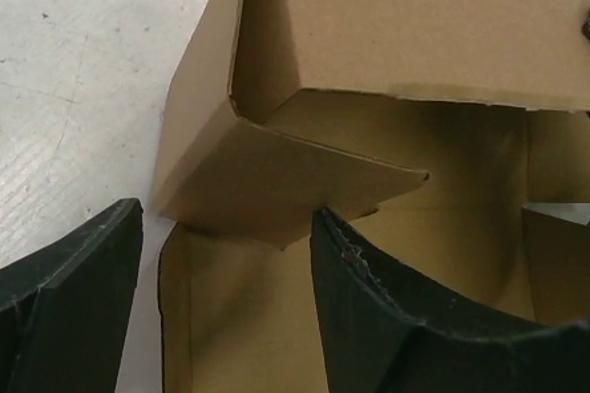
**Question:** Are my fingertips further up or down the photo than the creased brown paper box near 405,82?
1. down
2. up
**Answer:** 1.

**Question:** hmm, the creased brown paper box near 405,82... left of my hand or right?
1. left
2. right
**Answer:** 2.

